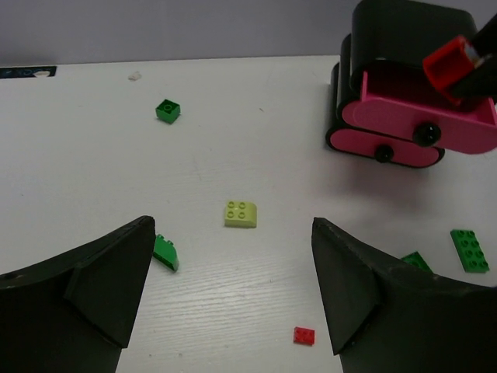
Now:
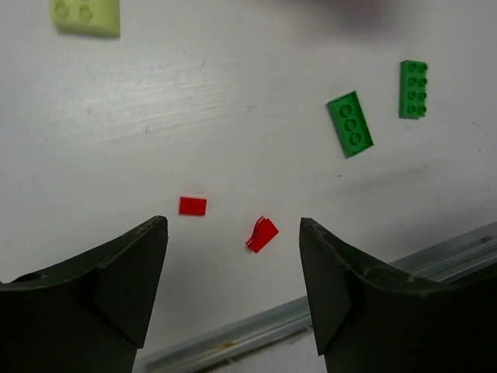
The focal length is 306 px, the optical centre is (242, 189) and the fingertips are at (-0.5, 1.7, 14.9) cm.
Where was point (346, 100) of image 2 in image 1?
[412, 258]
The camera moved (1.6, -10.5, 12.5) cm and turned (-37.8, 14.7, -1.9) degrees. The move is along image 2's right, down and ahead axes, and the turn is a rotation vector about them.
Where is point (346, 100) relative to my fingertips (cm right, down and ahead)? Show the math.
In image 1: (412, 258)
Lens distortion: small
Corrected for the turn = (412, 258) rotated by (37.8, -14.7, 1.9) degrees = (327, 53)
Parallax in y = 53 − 100 = -47 px
Pixels from centre = 53 − 189 = -136 px
Depth = (focal length × move down − pixels from centre × move ahead) / parallax = (306 × (-10.5) − (-136) × 12.5) / (-47) = (-3213 − (-1700)) / (-47) = -1513 / (-47) = 32.2 cm
Right of the camera = (x − centre x) × depth / focal length = (346 − 242) × 32.2 / 306 = 10.9 cm
Down from the camera = (y − centre y) × depth / focal length = (100 − 189) × 32.2 / 306 = -9.4 cm
Offset = (right, down, depth) − fingertips = (10.9, -9.4, 32.2) − (-0.5, 1.7, 14.9) = (11.4, -11.1, 17.3) cm
Would closing now pinch that exact spot? no
